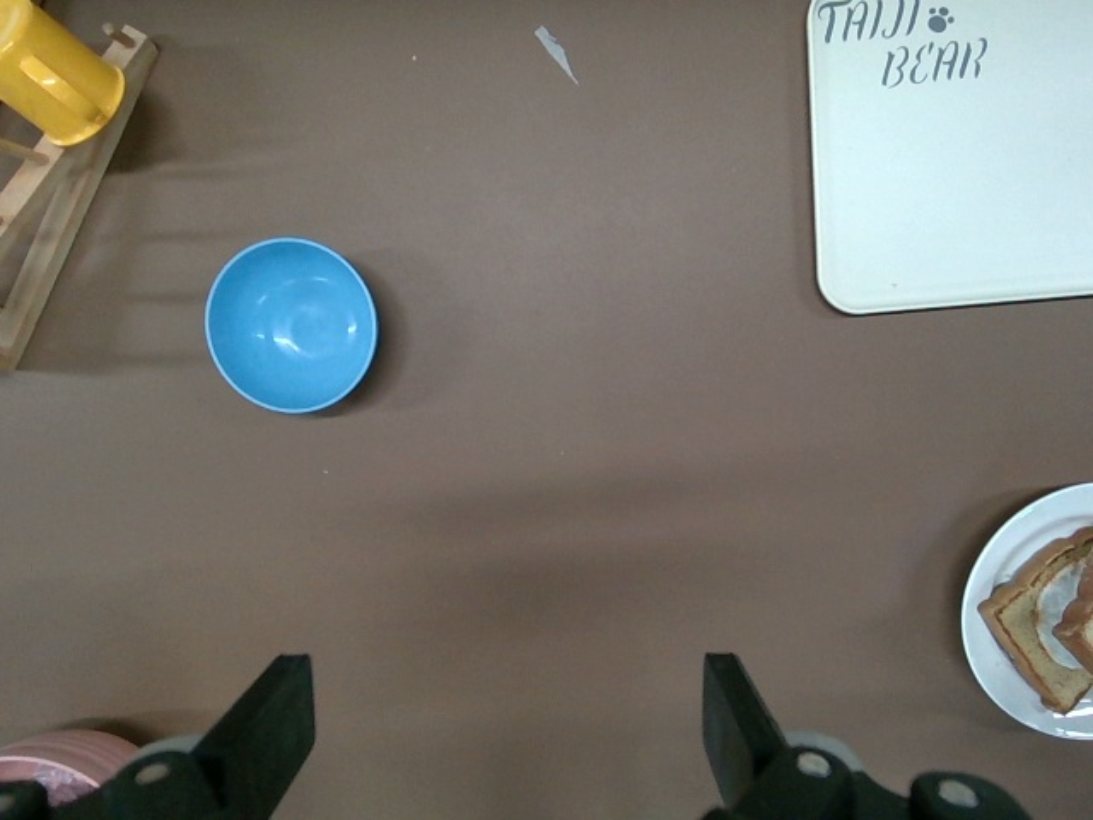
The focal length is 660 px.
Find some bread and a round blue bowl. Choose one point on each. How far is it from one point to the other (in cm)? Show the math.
Bread: pixel (1011, 614), depth ≈ 53.6 cm
Round blue bowl: pixel (291, 311), depth ≈ 54.4 cm
Gap in the image plane ≈ 64.1 cm
Depth gap = 54.4 − 53.6 = 0.8 cm
Total distance = √(gap in the image plane² + depth gap²) = √(64.1² + 0.8²) = 64.1 cm
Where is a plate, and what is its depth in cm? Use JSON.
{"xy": [1052, 516], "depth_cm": 54.8}
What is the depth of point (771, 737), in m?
0.114
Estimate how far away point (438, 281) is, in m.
0.551
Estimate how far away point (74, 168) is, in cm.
52.0
